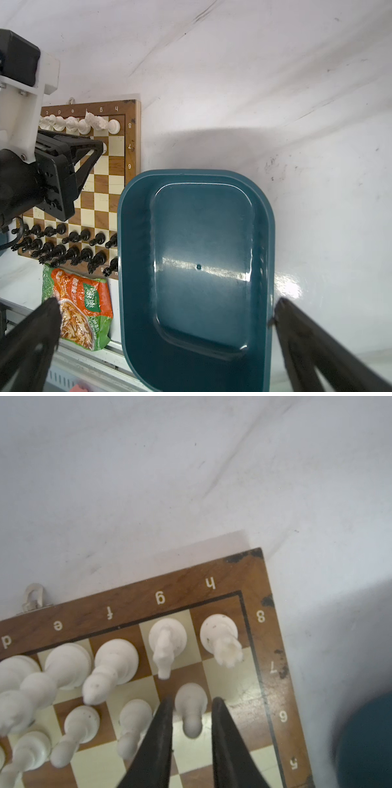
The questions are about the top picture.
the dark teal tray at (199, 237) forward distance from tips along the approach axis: 16.4 cm
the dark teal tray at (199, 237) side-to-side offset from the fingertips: right 4.5 cm
